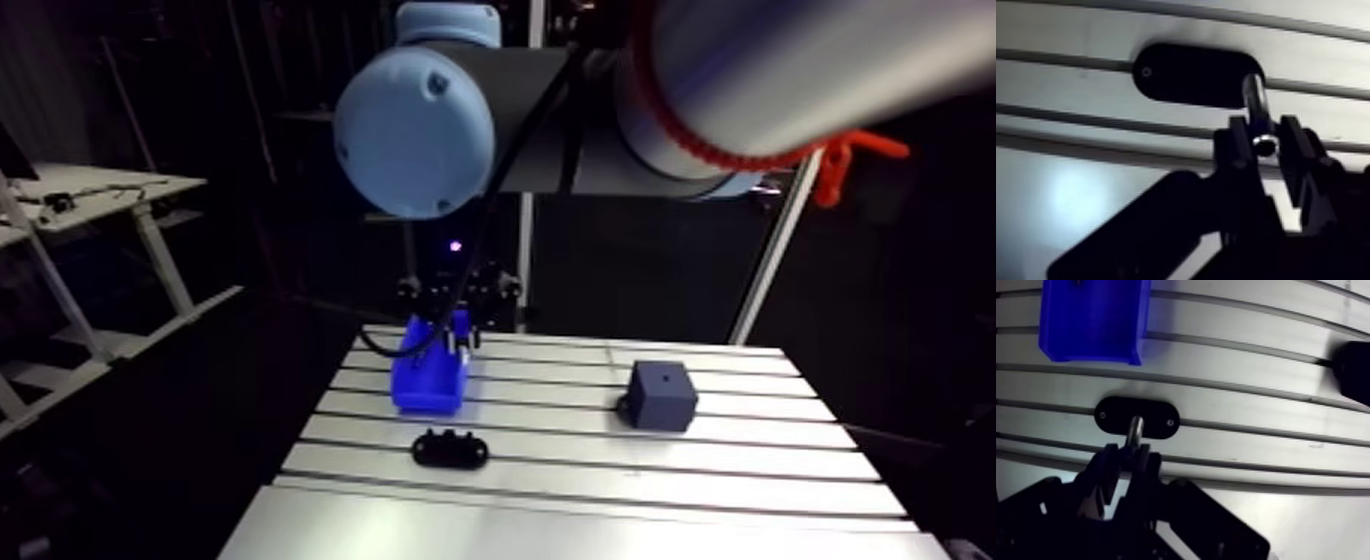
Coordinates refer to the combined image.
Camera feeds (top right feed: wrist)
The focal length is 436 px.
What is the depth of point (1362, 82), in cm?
34.9
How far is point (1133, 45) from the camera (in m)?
0.34
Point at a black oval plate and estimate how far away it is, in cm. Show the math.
Pixel: (1185, 74)
Endpoints: (1194, 104), (1201, 46)
Size in the image = √((1201 − 1194)² + (104 − 46)²) = 58 px
Real size ≈ 4.4 cm
Depth = focal length × real size / size in the image = 436 × 4.4 / 58 = 33.1 cm
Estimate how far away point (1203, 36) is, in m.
0.34
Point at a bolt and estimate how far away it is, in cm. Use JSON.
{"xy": [1257, 102], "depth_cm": 19.0}
